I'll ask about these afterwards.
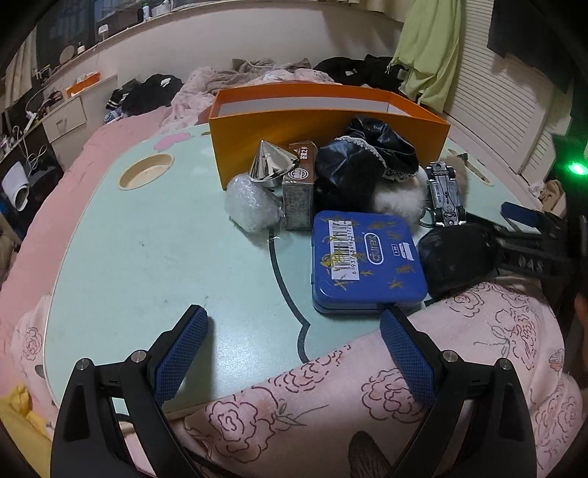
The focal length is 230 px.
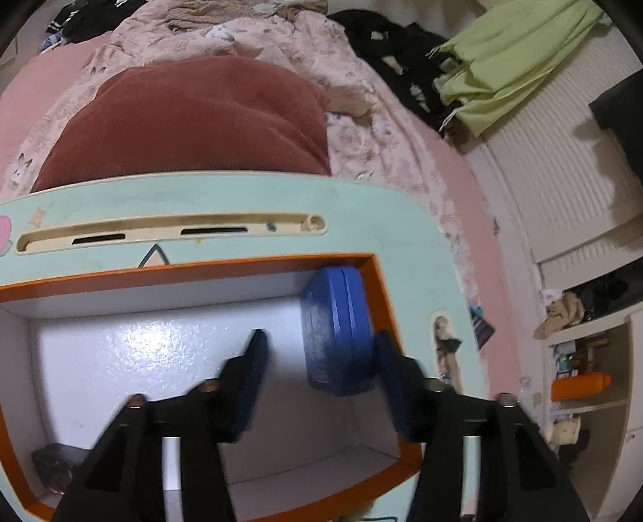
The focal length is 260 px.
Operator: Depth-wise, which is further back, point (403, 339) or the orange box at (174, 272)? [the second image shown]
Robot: It would be point (403, 339).
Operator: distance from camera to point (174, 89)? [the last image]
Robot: It's roughly 16.2 cm from the lens.
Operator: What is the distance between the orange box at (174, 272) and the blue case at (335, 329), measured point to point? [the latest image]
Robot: Just about 7.4 cm.
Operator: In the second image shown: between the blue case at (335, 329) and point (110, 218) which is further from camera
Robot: I'd go with point (110, 218).
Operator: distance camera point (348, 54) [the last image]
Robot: Approximately 56.4 cm.
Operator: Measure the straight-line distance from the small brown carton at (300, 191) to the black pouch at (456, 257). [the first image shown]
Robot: Estimated: 10.6 cm.
